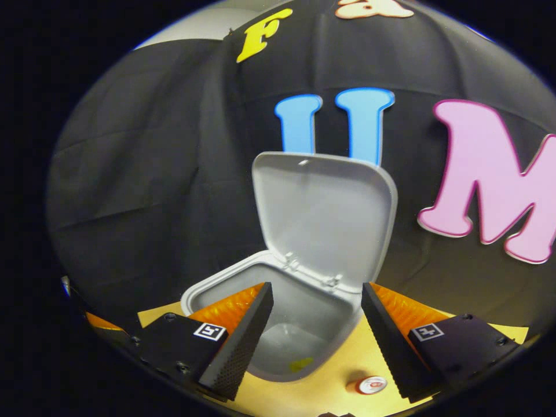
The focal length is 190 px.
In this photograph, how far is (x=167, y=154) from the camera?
0.584 m

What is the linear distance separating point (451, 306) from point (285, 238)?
0.517m

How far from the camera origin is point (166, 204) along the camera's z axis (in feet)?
2.306

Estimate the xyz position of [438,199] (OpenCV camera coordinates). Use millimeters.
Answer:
(300, -23, 253)

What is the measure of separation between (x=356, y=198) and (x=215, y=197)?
61.0 cm

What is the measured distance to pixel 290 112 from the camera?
1.391ft

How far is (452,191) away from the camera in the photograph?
223 mm

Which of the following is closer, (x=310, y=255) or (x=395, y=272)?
(x=310, y=255)

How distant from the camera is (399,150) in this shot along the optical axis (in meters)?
0.287

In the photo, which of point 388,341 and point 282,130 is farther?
point 282,130

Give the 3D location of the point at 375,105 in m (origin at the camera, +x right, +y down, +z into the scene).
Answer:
(0.184, -0.242, 0.282)

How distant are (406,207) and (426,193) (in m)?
0.059

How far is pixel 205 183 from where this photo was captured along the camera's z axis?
686 mm

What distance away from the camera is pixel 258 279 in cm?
31.6

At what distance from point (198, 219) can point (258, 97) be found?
1.877 feet

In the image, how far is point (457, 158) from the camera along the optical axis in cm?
19.5

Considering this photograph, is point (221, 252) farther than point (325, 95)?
Yes
